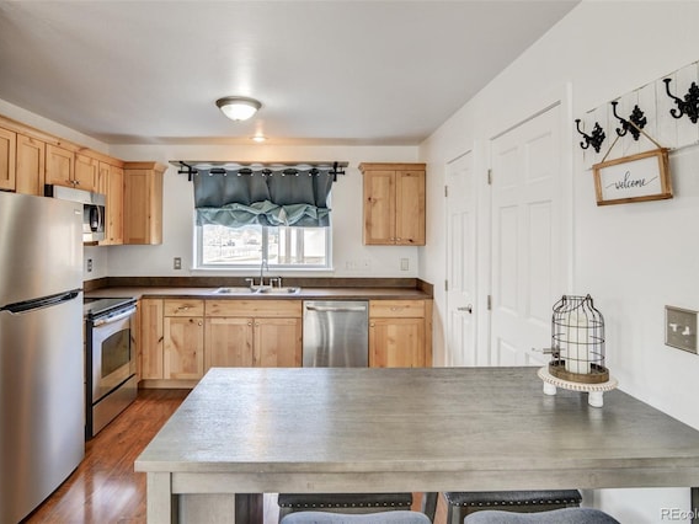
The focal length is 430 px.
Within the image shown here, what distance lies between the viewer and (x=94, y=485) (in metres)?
2.43

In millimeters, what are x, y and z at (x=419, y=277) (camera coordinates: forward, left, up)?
(4424, -719, -159)

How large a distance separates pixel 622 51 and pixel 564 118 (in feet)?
1.13

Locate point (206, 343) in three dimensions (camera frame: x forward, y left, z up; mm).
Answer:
(3839, 1292, -737)

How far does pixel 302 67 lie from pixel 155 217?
2.53 m

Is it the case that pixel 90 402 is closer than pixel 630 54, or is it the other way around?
pixel 630 54

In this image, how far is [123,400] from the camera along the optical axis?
345cm

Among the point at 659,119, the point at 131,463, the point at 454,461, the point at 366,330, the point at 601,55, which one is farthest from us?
the point at 366,330

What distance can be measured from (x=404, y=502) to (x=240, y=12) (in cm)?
200

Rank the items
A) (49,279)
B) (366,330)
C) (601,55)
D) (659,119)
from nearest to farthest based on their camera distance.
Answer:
(659,119)
(601,55)
(49,279)
(366,330)

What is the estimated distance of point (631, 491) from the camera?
4.77ft

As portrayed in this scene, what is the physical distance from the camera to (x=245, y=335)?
12.6ft

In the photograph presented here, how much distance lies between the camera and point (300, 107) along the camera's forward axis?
10.1 feet

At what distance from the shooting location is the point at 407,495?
1462 millimetres

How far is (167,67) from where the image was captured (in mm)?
2357

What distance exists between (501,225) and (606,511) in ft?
4.60

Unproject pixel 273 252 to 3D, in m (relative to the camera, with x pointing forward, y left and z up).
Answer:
(4.52, 0.80, 0.10)

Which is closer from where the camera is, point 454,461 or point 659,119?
point 454,461

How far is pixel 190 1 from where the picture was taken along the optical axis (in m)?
1.74

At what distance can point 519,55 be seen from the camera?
2.20 m

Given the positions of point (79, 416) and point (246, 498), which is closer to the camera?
point (246, 498)

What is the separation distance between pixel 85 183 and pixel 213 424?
9.69 feet

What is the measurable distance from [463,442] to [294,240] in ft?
11.7
